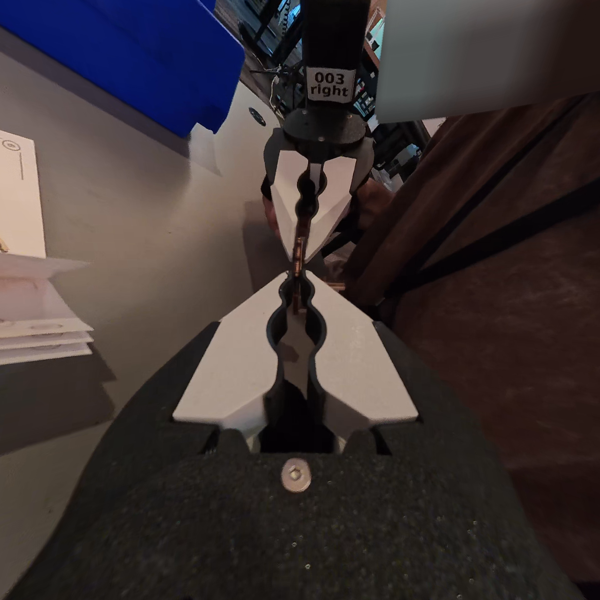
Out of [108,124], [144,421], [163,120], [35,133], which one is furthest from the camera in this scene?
[163,120]

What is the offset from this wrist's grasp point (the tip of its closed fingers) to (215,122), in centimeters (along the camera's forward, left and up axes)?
(9.1, 8.2, 15.8)

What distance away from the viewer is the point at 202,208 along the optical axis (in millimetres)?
235

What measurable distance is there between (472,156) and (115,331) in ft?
1.03

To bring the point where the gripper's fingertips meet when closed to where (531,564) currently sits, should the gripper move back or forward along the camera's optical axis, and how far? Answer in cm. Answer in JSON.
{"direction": "back", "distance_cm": 11.1}

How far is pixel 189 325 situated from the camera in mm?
176

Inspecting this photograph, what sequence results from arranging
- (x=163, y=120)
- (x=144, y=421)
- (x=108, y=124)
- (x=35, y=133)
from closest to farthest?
1. (x=144, y=421)
2. (x=35, y=133)
3. (x=108, y=124)
4. (x=163, y=120)

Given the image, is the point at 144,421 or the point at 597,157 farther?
the point at 597,157

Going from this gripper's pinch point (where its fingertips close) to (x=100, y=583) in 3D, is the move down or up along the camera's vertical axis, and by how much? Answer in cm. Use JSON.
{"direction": "down", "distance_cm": 5.7}

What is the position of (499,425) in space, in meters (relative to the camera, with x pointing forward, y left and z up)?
(0.192, -0.152, -0.096)

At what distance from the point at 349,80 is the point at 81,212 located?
0.717 feet

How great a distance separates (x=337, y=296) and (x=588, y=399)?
18.8cm

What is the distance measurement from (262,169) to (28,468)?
1.186 feet

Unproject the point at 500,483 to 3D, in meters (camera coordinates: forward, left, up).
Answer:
(0.052, -0.041, -0.038)

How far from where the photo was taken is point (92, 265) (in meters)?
0.15

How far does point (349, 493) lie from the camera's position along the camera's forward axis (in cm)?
4.7

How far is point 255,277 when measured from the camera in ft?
0.81

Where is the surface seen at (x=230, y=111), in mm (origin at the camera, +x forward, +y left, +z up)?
(362, 100, 272)

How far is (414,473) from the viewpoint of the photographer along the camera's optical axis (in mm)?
50

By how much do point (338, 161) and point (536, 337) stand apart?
0.20 metres

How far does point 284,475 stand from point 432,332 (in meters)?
0.24

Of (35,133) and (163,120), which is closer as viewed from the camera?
(35,133)

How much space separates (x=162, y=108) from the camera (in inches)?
9.02

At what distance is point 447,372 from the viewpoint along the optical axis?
228mm

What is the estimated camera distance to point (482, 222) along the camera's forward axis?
22.1cm

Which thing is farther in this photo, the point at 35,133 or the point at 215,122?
the point at 215,122

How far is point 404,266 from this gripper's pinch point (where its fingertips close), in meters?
0.18
